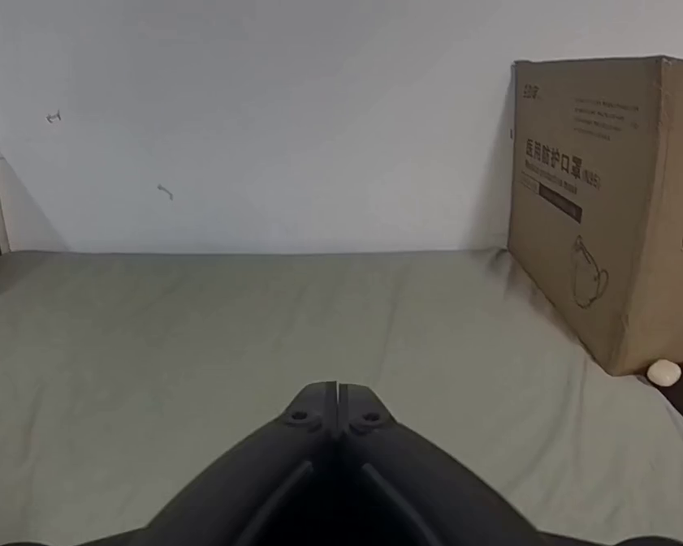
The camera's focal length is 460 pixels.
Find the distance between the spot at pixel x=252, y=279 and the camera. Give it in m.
1.063
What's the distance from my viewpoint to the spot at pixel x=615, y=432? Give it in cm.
55.5
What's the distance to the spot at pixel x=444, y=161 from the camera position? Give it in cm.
115.3
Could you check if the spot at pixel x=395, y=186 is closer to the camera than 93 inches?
yep
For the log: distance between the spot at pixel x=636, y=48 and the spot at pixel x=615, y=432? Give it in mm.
1042
